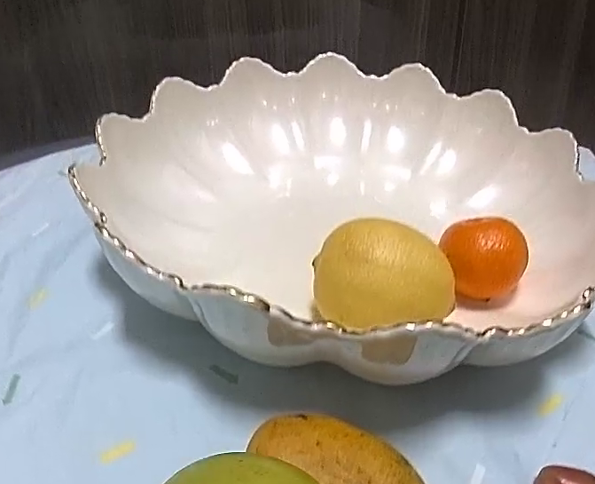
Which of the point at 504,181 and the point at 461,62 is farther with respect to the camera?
the point at 461,62

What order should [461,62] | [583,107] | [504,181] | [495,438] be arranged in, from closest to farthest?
[495,438] → [504,181] → [461,62] → [583,107]

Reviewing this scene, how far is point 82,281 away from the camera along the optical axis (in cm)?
27.6

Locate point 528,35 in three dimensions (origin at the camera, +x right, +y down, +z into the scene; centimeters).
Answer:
(27.4, -26.1, 58.4)

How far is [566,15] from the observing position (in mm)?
572

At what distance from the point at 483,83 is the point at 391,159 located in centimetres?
32.1

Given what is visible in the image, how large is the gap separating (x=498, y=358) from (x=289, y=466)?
12.4 centimetres

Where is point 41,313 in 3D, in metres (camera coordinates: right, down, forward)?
(-0.130, 0.032, 0.255)

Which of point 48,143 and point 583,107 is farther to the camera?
point 583,107

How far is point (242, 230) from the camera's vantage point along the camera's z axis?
313 mm

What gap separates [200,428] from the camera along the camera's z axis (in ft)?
0.672

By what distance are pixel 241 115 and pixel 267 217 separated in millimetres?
82

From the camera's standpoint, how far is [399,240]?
0.222 metres

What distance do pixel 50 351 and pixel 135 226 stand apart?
2.90 inches

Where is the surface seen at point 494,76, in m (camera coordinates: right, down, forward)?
(0.233, -0.209, 0.609)

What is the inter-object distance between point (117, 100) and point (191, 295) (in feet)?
1.379

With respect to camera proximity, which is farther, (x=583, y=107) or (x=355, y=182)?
(x=583, y=107)

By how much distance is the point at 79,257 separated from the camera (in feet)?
0.961

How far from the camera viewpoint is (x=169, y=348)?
23.9cm

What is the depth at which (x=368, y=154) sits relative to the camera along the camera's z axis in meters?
0.374

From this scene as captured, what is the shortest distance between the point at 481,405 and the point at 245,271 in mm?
136

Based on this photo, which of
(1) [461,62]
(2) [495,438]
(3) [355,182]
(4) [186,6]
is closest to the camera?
(2) [495,438]

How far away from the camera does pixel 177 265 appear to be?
26.9 cm
